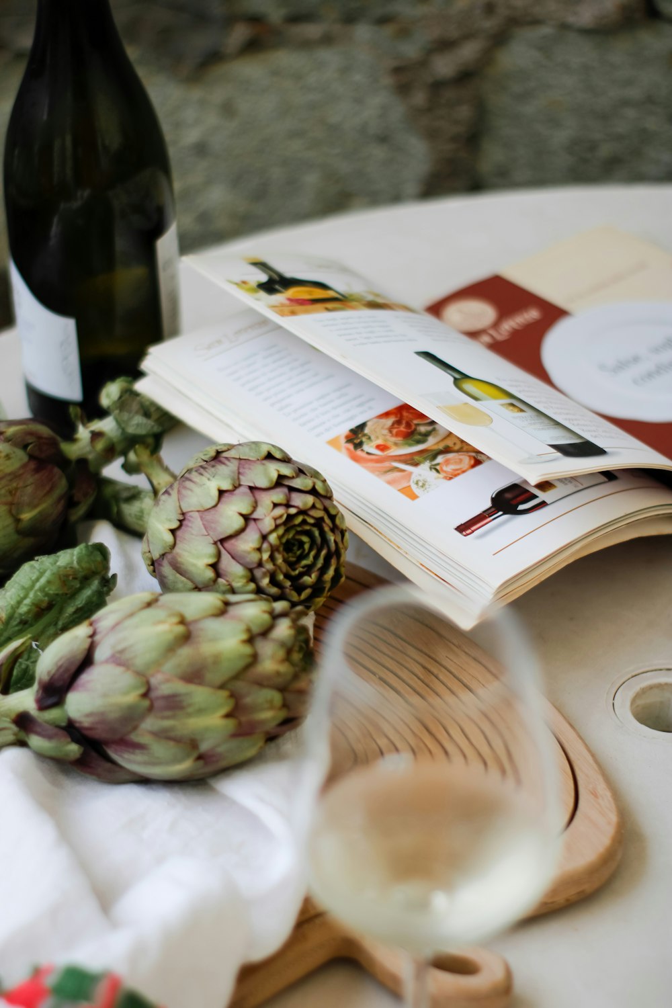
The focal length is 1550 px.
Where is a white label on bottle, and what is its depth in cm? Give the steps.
Location: (46, 344)
Opposite edges: (10, 260), (70, 401)
Size in pixels = √((70 - 10)² + (401 - 260)²) = 153 px
Real size ≈ 8.1 cm
Distance from the camera = focal length × real size / size in pixels = 1550 × 8.1 / 153 = 82.1 cm
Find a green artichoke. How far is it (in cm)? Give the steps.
Location: (248, 528)
Opposite edges: (149, 518), (347, 536)
Size in pixels = √((347 - 149)² + (536 - 518)²) = 199 px
Real size ≈ 8.5 cm
Distance from the camera = focal length × real size / size in pixels = 1550 × 8.5 / 199 = 66.2 cm
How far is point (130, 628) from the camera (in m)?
0.602
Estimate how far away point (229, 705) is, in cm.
59.7
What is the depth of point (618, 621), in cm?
74.0
